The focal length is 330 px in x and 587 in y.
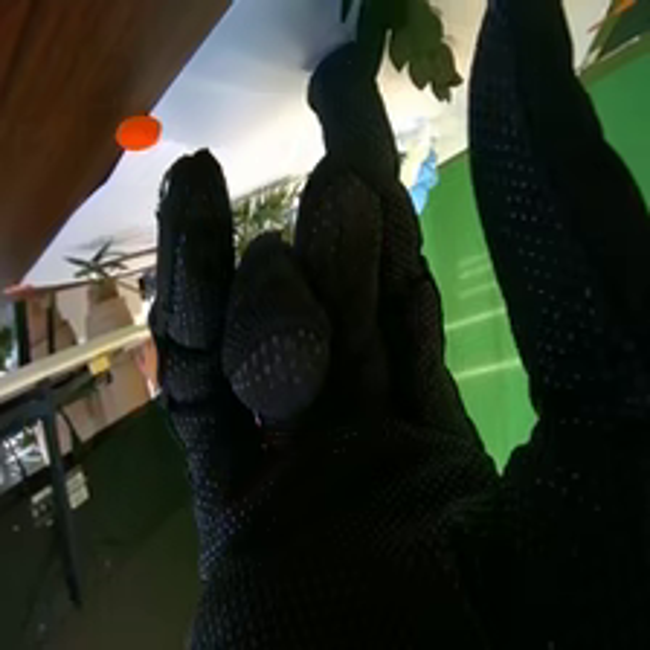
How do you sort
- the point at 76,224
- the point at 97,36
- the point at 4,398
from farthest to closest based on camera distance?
the point at 4,398, the point at 76,224, the point at 97,36

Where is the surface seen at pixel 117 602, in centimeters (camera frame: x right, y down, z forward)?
(-40.4, 30.2, 62.3)

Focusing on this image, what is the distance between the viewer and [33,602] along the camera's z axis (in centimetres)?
53.1

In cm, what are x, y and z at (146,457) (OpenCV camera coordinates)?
(-39.4, 16.5, 70.7)

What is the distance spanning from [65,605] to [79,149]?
26.01 inches

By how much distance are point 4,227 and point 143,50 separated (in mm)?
94

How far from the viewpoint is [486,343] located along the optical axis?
0.865 metres

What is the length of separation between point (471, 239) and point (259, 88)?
82.7 centimetres

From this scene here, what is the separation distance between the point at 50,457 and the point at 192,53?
0.662 meters

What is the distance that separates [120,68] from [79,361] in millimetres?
578

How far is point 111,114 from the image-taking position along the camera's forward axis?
102mm

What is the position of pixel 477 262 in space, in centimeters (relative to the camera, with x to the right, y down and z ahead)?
(38.6, -8.6, 84.7)

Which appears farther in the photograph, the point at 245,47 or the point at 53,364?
the point at 53,364

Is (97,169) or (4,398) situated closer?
(97,169)

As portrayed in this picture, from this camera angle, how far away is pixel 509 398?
85.7cm

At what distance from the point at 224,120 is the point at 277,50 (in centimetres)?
3.3

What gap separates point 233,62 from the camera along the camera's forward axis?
0.106m

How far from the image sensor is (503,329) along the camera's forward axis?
842mm

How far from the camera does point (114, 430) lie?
66.8cm

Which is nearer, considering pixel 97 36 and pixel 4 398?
pixel 97 36

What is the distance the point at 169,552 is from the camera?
71.6 centimetres

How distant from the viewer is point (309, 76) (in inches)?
5.12

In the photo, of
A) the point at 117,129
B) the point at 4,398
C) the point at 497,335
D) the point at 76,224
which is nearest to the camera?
the point at 117,129
